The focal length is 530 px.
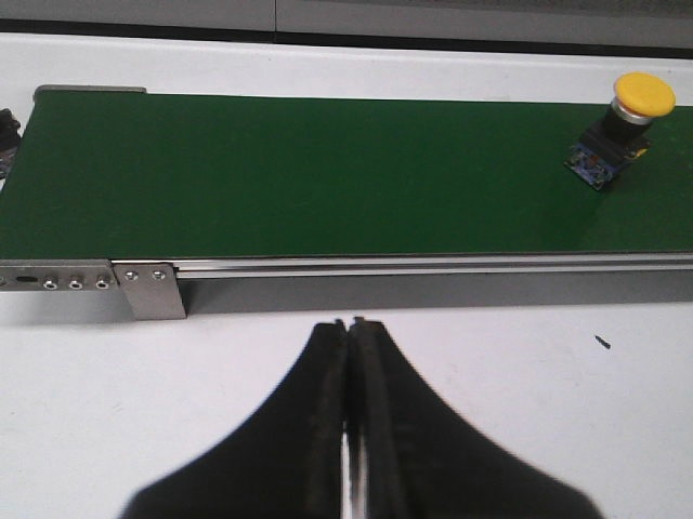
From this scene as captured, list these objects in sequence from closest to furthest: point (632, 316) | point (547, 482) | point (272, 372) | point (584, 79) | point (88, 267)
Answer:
point (547, 482), point (88, 267), point (272, 372), point (632, 316), point (584, 79)

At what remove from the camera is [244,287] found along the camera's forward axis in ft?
1.275

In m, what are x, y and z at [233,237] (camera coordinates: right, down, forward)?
(-0.071, 0.001, 0.329)

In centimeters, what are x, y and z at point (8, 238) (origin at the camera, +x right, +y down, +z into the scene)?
(-19.8, 0.2, 31.2)

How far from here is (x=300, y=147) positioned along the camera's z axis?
1.249 ft

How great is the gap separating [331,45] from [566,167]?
293 mm

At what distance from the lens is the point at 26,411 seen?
32.3 centimetres

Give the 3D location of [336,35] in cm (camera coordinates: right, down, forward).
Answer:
(-1.2, -21.4, 56.8)

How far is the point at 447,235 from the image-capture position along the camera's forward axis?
0.347m

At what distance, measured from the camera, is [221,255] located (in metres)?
0.320

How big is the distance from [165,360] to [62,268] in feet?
0.291

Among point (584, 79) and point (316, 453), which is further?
point (584, 79)

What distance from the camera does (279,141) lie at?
1.254ft

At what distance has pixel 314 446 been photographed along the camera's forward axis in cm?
6.8

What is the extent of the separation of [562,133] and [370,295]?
0.643 ft

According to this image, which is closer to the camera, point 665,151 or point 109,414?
point 109,414

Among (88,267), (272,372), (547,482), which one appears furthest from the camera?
(272,372)

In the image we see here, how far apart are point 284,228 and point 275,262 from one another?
2.4cm

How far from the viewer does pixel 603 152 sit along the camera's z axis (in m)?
0.364

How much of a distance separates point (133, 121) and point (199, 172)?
0.068 meters

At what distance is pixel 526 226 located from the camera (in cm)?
35.7

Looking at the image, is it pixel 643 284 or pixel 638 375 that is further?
pixel 643 284

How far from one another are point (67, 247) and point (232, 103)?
0.158m
